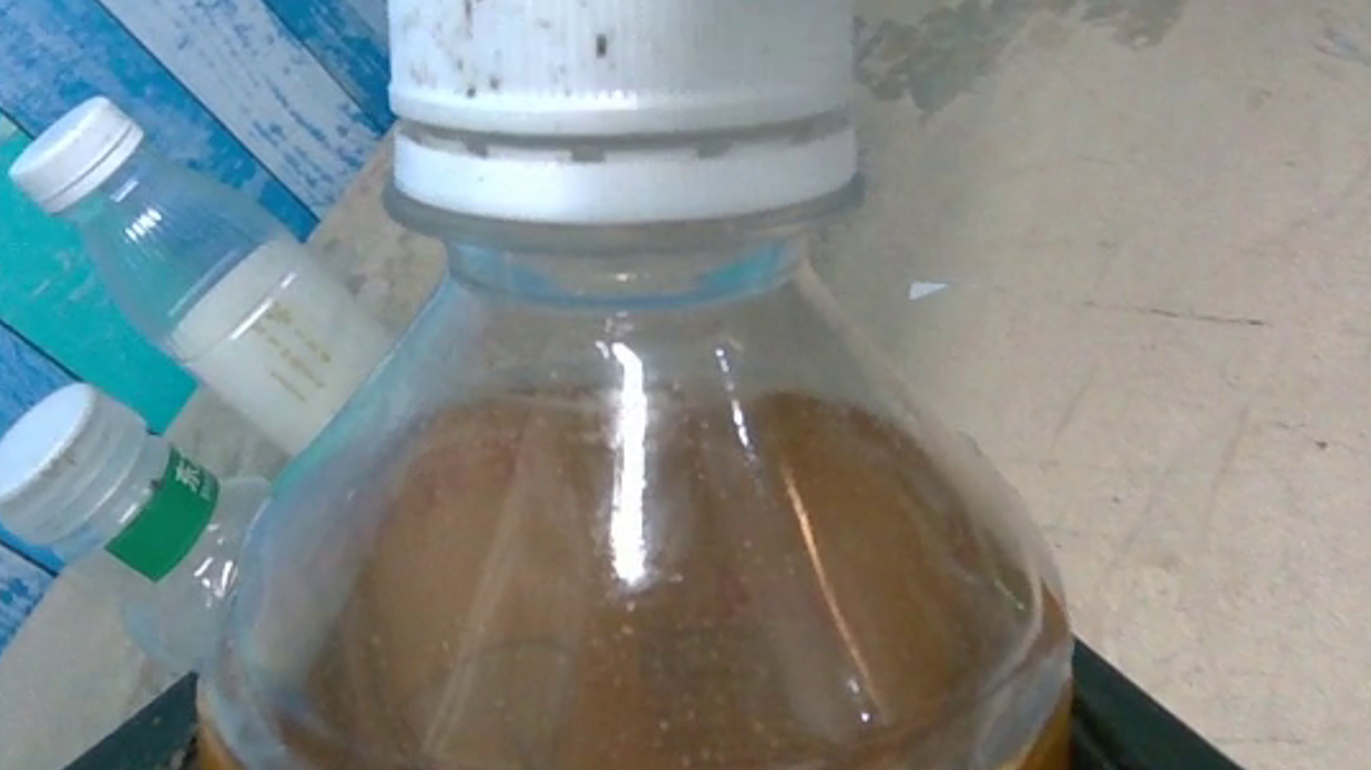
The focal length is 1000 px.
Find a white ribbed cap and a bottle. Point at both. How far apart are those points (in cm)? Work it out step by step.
White ribbed cap: pixel (70, 451), depth ≈ 24.9 cm
Bottle: pixel (203, 269), depth ≈ 34.1 cm
Gap in the image plane ≈ 4.8 cm
Depth gap = 34.1 − 24.9 = 9.2 cm
Straight-line distance = √(gap in the image plane² + depth gap²) = √(4.8² + 9.2²) = 10.4 cm
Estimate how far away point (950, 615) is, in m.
0.061
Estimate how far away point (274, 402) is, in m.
0.369
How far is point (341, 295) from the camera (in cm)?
38.5
